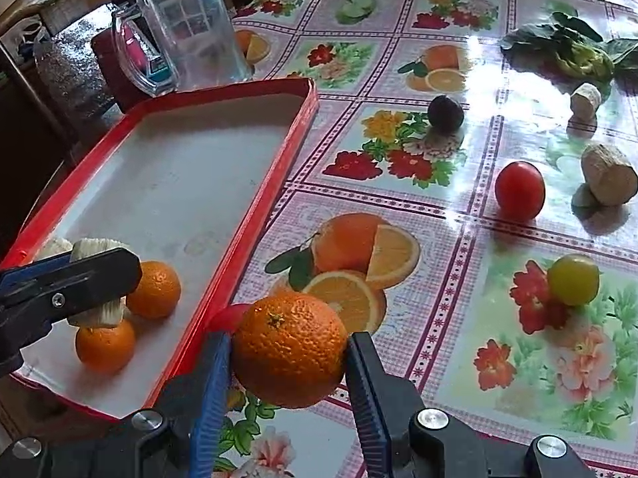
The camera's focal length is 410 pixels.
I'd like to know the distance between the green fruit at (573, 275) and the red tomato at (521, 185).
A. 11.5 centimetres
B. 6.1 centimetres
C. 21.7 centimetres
B
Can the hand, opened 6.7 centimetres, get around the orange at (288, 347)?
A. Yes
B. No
A
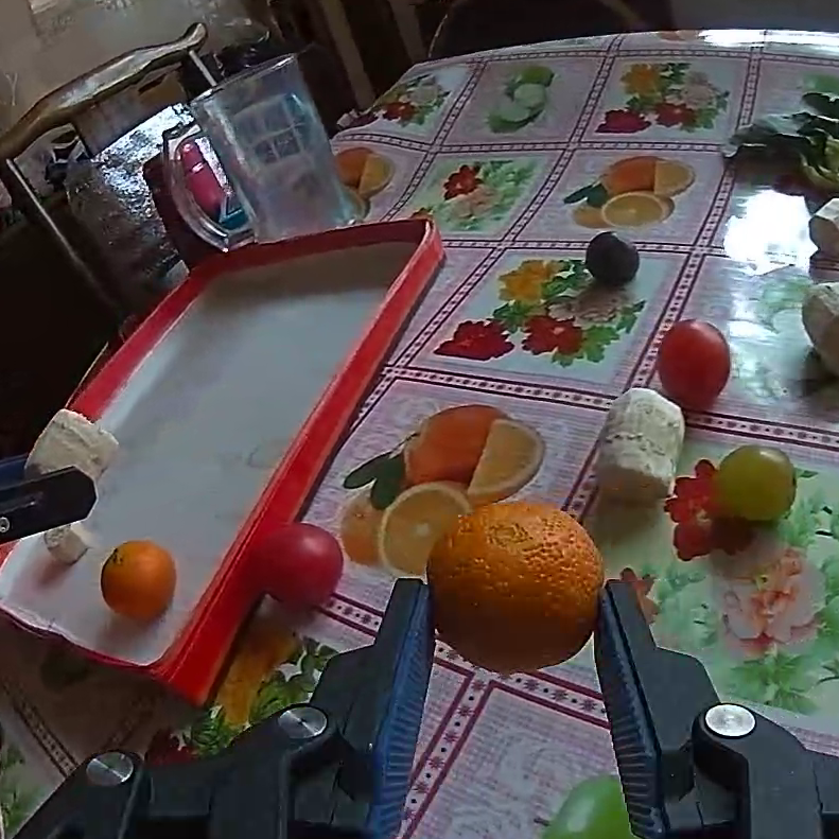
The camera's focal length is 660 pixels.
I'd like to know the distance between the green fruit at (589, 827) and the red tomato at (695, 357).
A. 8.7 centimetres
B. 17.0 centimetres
B
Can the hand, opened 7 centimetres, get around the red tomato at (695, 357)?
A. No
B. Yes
B
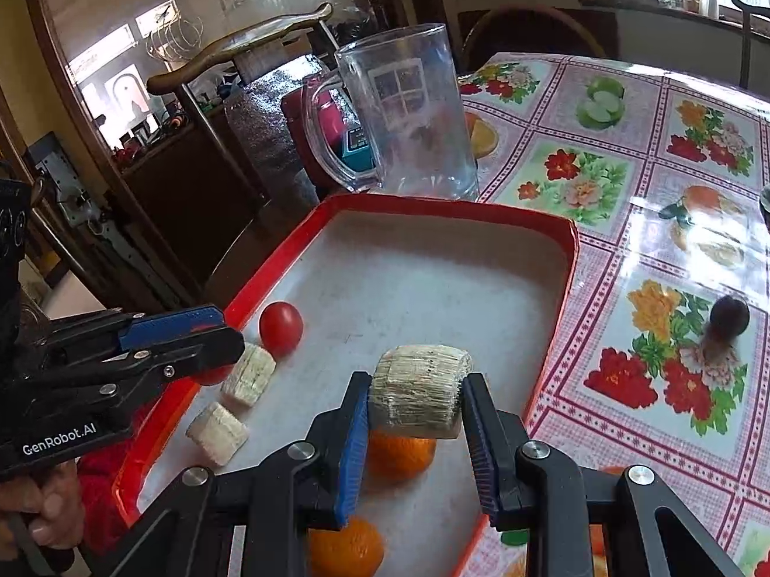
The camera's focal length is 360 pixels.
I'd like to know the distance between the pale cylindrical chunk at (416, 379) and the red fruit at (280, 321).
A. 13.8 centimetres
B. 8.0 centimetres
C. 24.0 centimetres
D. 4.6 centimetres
A
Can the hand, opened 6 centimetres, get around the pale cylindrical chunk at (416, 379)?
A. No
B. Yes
B
